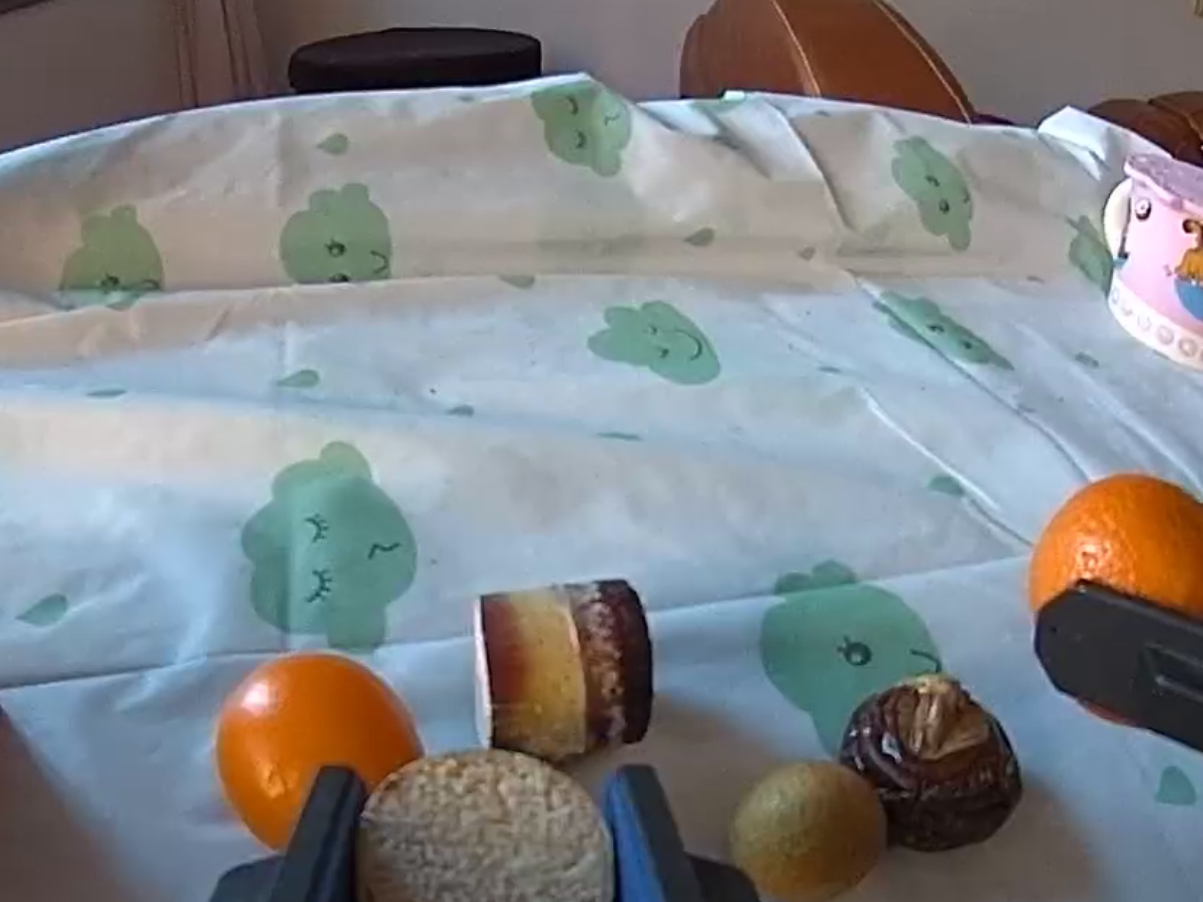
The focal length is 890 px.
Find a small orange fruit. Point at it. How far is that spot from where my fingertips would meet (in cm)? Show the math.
Where the fingertips would meet: pixel (481, 798), depth ≈ 13.1 cm
Small orange fruit: pixel (302, 716), depth ≈ 14.2 cm
Forward = object depth - fingertip depth = 14.2 - 13.1 = 1.1 cm
Right of the fingertips ≈ -2.9 cm
Down from the fingertips ≈ -1.0 cm
Straight-line distance = sqrt(forward^2 + right^2 + down^2) = sqrt(1.1^2 + (-2.9)^2 + (-1.0)^2) = 3.3 cm
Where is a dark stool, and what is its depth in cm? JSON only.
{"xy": [407, 54], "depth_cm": 173.8}
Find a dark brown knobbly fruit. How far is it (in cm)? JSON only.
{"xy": [940, 763], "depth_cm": 14.3}
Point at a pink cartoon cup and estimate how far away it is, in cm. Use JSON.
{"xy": [1199, 244], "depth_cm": 28.4}
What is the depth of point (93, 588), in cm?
20.6
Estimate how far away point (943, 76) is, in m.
1.068
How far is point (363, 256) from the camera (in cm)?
33.1
